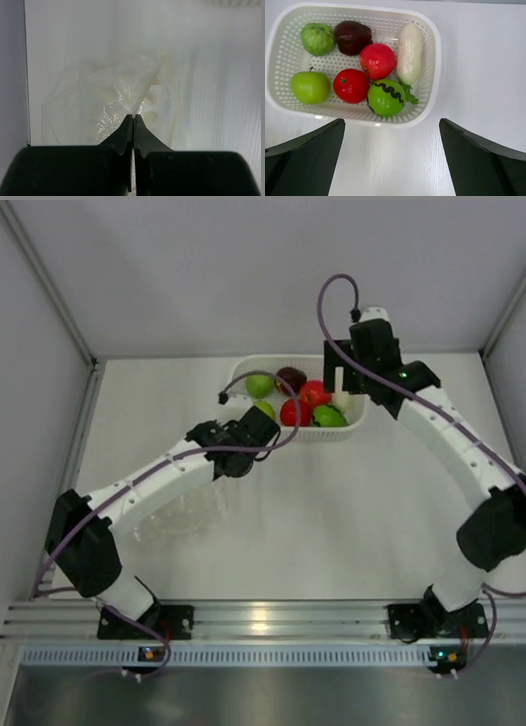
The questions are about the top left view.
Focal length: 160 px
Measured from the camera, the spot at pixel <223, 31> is 0.242 meters away.
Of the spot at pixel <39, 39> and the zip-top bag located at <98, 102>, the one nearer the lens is the zip-top bag located at <98, 102>.
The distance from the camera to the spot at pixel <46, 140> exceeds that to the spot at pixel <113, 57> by 0.104 meters.
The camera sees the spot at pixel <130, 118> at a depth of 0.131 meters.
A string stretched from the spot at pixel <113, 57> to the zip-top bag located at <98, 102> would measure 0.096 meters.
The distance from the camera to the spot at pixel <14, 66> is 0.449 meters.
